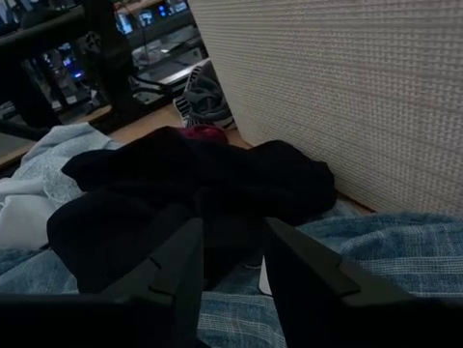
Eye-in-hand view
Projected onto the approach axis, the distance from the fingertips to the black garment at 174,178 comes to 11.2 centimeters.
The lateral correction needed for the black garment at 174,178 is to the left.
